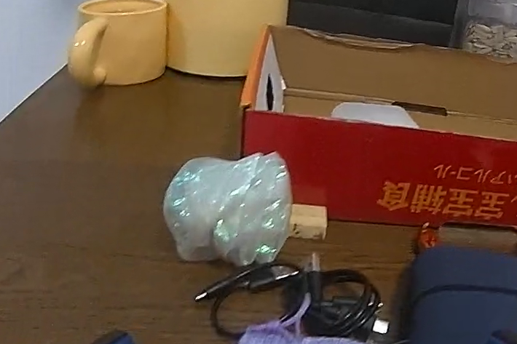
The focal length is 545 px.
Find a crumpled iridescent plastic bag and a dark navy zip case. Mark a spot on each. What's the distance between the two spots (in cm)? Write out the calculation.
Crumpled iridescent plastic bag: at (228, 215), depth ~ 26.7 cm
Dark navy zip case: at (475, 320), depth ~ 21.4 cm
Difference across the image ~ 11.7 cm
Depth difference = 26.7 - 21.4 = 5.3 cm
Distance = sqrt(difference across the image**2 + depth difference**2) = sqrt(11.7**2 + 5.3**2) = 12.8 cm
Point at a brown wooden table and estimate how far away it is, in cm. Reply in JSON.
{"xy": [38, 219], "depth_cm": 31.4}
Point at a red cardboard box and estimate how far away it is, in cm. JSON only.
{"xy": [461, 182], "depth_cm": 33.1}
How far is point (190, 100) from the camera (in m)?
0.505
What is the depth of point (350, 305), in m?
0.256
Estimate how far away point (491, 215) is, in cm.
34.6
